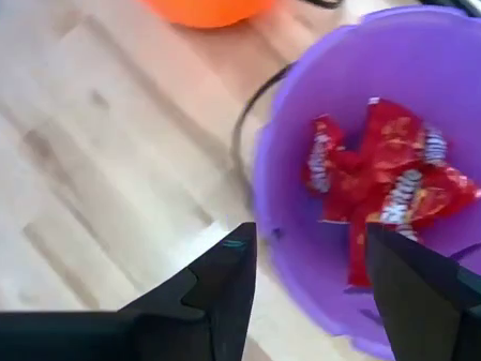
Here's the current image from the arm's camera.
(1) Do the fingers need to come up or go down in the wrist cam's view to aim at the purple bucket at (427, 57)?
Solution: Up
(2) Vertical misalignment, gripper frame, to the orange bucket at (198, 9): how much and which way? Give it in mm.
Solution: 86 millimetres up
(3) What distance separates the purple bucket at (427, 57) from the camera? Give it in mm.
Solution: Approx. 210 millimetres
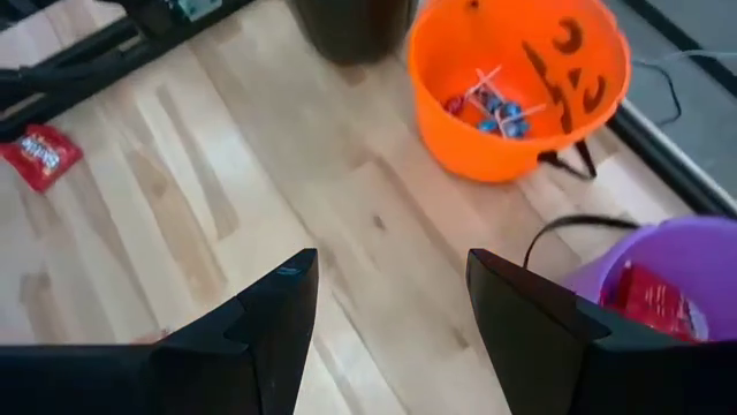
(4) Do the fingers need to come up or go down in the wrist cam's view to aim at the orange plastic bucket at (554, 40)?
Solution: Up
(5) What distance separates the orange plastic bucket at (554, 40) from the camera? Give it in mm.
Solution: Approx. 369 millimetres
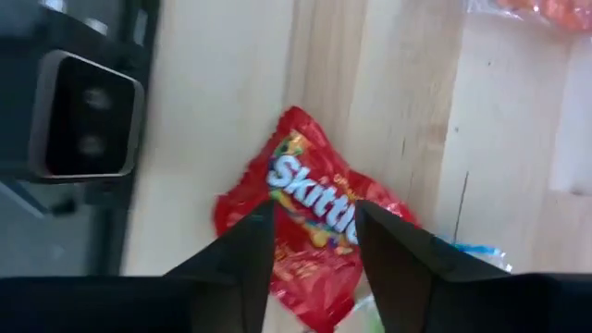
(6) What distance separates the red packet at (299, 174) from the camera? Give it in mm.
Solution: Approx. 126 millimetres
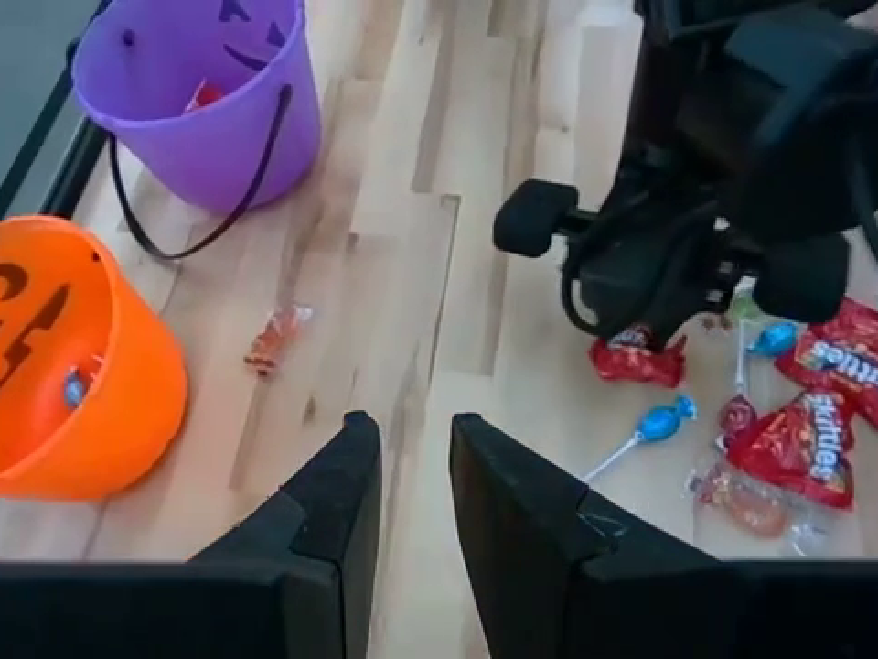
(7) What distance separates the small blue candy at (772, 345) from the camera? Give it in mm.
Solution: Approx. 387 millimetres
